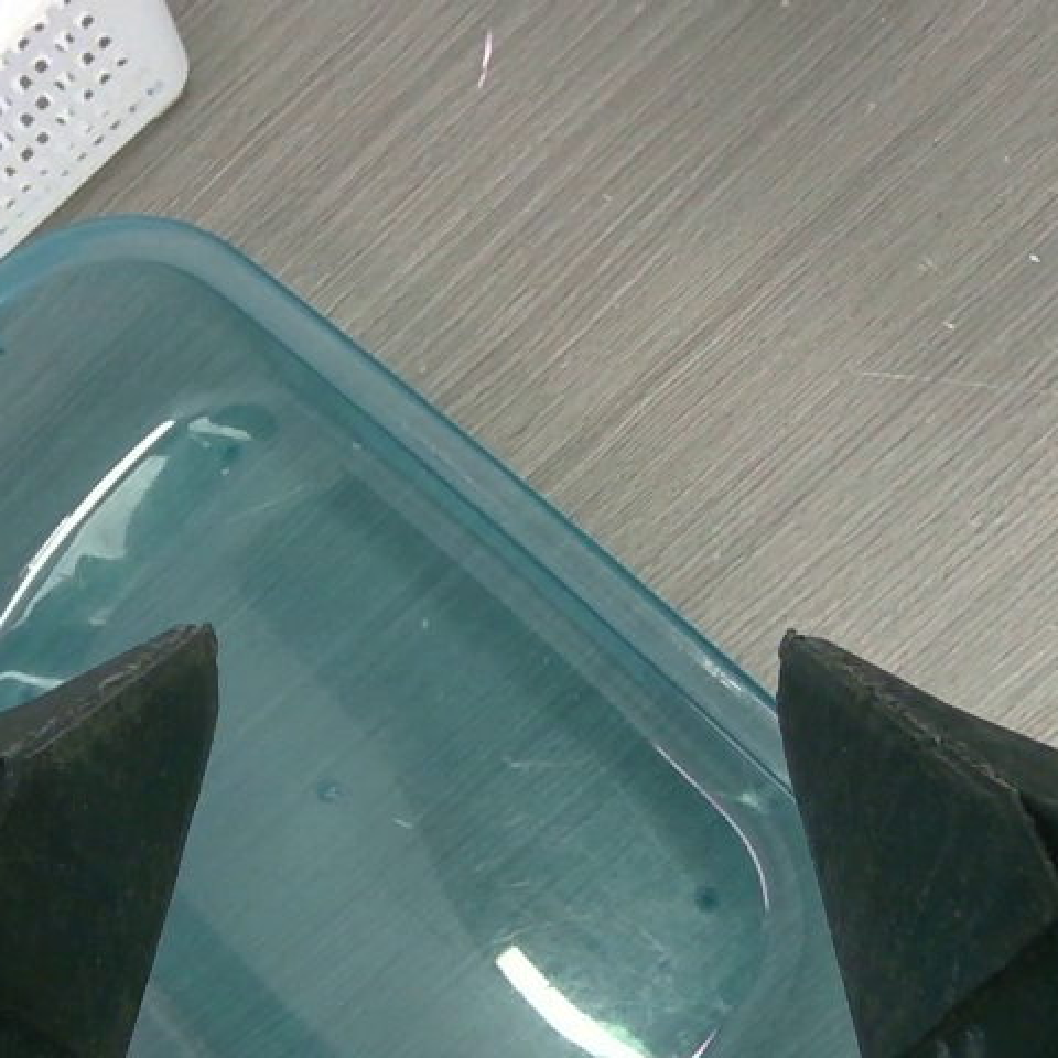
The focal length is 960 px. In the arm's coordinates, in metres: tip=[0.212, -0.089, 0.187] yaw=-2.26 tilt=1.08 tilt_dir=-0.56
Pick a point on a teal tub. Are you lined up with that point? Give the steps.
Teal tub: pixel (307, 664)
Spot straight below the gripper: (631, 689)
Offset right in the picture ≈ -0.118 m
Offset up in the picture ≈ 0.011 m
Picture right, in the arm's axes = (cos(yaw), sin(yaw)) = (cos(-2.26), sin(-2.26)) = (-0.636, -0.772)
Picture up, in the arm's axes = (-sin(yaw), cos(yaw)) = (0.772, -0.636)
Move = offset right × picture right + offset up × picture up = -0.118 × (-0.636, -0.772) + 0.011 × (0.772, -0.636) = (0.084, 0.084) m
New position = tip + move = (0.212, -0.089) + (0.084, 0.084) = (0.296, -0.005) m
Distance to move = √(0.084² + 0.084²) = 0.119 m
Lined up (within 0.02 m)? 0.119 ≥ 0.02, so no
